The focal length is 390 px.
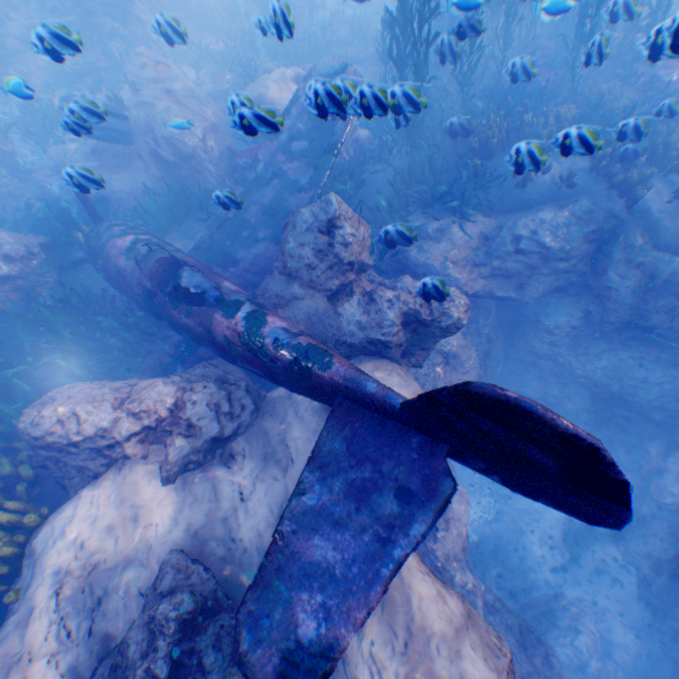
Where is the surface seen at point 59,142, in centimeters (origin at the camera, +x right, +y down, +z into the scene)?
(-992, -701, 1420)

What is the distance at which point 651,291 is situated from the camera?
28.9 ft

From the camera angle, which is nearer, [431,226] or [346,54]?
[431,226]

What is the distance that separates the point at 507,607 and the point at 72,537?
8363 mm

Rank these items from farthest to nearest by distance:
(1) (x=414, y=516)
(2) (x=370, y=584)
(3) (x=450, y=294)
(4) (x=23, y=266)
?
(4) (x=23, y=266), (3) (x=450, y=294), (1) (x=414, y=516), (2) (x=370, y=584)

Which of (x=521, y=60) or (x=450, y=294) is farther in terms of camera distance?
(x=521, y=60)

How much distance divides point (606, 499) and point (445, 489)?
4.18 feet

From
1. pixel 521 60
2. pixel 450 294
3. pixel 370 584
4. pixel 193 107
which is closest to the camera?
pixel 370 584

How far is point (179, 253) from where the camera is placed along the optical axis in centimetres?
738

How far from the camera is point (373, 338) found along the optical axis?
21.1 ft

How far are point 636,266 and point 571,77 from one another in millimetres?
5579

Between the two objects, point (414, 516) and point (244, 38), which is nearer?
point (414, 516)

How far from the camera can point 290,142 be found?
9.21 meters

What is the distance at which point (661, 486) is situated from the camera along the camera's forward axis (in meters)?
9.56

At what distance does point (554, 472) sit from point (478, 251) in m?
6.98

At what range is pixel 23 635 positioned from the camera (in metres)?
4.48

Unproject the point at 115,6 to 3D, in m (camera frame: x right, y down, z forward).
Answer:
(-8.76, -13.08, 15.58)

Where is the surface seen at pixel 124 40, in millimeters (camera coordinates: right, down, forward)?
(-8692, -12110, 16077)

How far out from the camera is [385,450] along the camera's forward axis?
13.3ft

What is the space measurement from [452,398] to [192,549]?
158 inches

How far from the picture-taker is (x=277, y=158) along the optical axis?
9239 millimetres

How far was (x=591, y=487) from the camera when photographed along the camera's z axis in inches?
112

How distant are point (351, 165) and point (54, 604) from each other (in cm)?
1128
